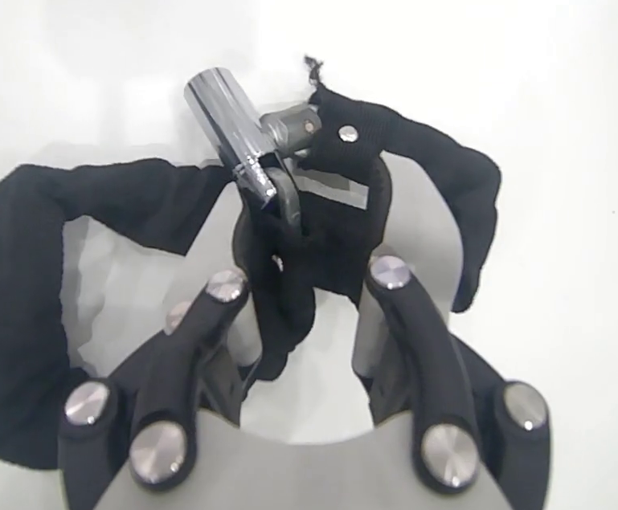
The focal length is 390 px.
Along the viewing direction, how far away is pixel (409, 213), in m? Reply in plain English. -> In camera coordinates, pixel (409, 213) has a depth of 0.10 m.
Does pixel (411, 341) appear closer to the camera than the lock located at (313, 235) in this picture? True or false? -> True
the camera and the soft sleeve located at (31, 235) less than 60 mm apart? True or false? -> False
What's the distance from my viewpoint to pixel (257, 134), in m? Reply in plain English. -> In this image, the depth of pixel (257, 134) is roughly 0.11 m.
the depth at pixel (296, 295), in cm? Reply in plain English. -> The range from the camera to pixel (296, 295) is 12 cm.
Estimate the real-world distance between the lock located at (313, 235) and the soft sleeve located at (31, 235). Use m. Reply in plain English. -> Going straight from the lock located at (313, 235) to the soft sleeve located at (31, 235) covers 0.08 m.
